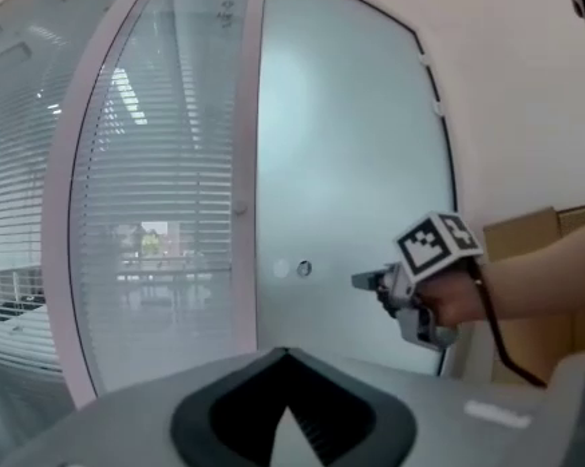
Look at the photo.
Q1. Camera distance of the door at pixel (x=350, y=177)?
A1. From the viewpoint of this photo, the door at pixel (x=350, y=177) is 21.9 in away.

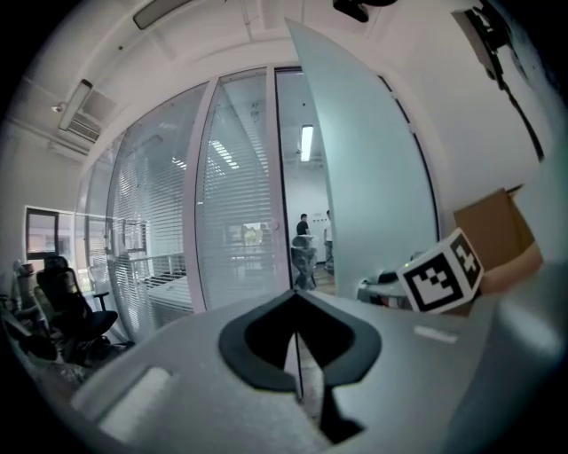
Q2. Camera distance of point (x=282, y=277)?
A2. From the viewpoint of this photo, point (x=282, y=277) is 20.1 in away.

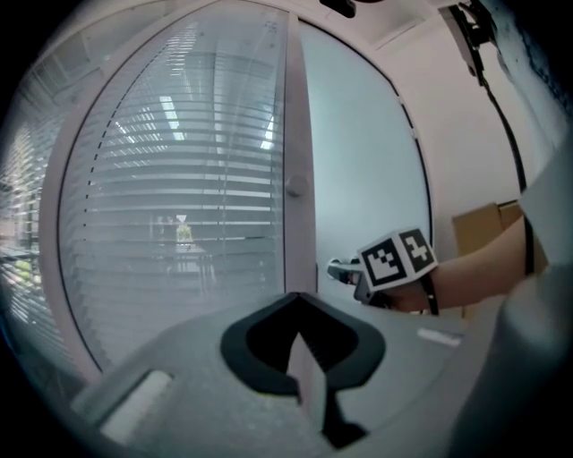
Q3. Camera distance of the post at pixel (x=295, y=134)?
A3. From the viewpoint of this photo, the post at pixel (x=295, y=134) is 7.6 in away.

